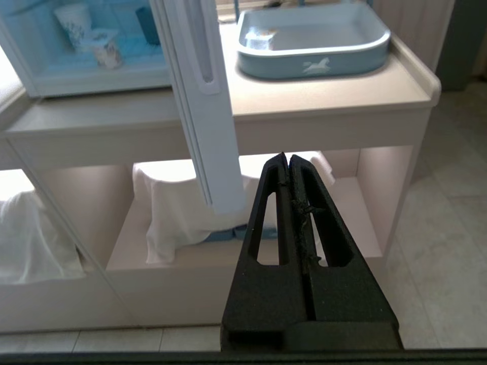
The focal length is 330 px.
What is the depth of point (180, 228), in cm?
95.2
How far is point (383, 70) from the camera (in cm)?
68.6
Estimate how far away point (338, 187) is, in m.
1.13
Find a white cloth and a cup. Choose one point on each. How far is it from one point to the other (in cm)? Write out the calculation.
White cloth: pixel (1, 246), depth ≈ 97.9 cm
Cup: pixel (73, 15), depth ≈ 71.2 cm
Difference in the image plane ≈ 66.8 cm
Depth difference = 97.9 − 71.2 = 26.7 cm
Total distance = √(difference in the image plane² + depth difference²) = √(66.8² + 26.7²) = 71.9 cm
